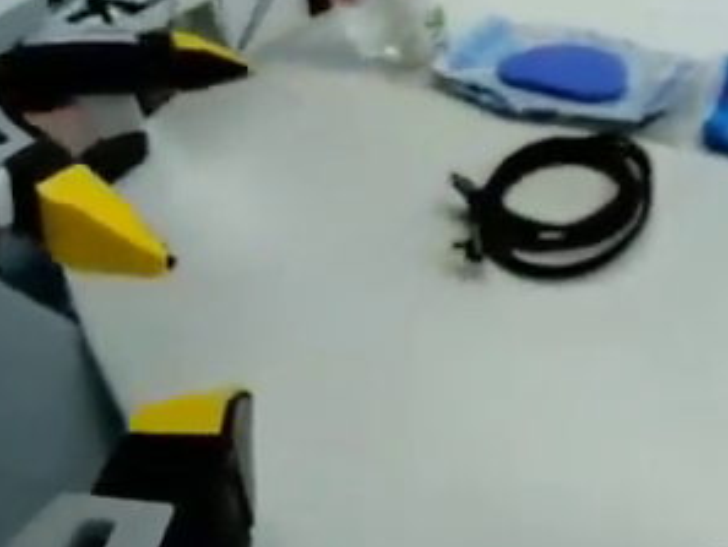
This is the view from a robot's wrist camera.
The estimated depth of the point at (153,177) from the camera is 47.6 cm.
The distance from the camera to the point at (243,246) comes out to 35.3 cm.
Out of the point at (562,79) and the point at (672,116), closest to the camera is the point at (672,116).
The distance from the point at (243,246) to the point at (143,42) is 15.3 cm.
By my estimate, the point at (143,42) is 23.8 cm from the camera.
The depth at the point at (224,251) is 35.5 cm.
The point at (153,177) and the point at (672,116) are 45.7 cm apart.
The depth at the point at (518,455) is 19.7 cm.
